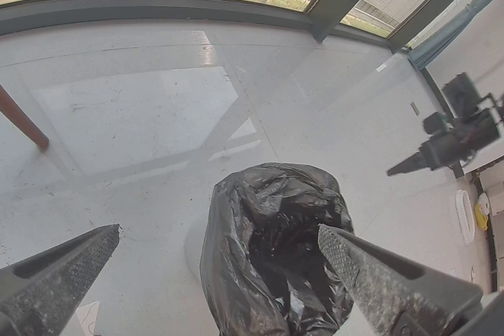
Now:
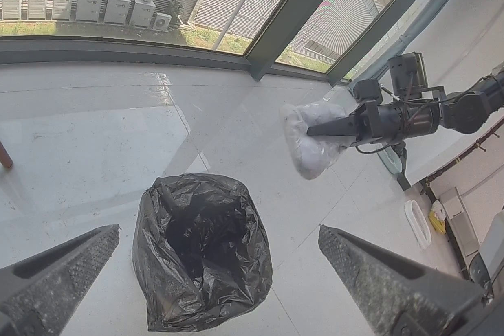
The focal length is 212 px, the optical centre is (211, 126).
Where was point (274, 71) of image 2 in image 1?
[337, 33]
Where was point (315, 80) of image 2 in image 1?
[376, 45]
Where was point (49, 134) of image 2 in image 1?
[89, 105]
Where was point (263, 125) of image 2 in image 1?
[328, 94]
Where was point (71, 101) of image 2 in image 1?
[113, 65]
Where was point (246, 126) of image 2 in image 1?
[311, 94]
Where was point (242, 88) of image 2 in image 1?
[305, 50]
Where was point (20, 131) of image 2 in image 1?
[56, 103]
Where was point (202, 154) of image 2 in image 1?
[266, 126]
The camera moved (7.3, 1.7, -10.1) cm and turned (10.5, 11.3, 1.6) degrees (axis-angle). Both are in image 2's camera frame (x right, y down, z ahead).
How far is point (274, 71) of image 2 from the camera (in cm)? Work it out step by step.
In image 1: (337, 33)
Lens distortion: too large to triangulate
Depth by eye ≈ 148.5 cm
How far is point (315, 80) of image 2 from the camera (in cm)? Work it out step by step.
In image 1: (376, 45)
Lens distortion: too large to triangulate
Depth by eye ≈ 198.7 cm
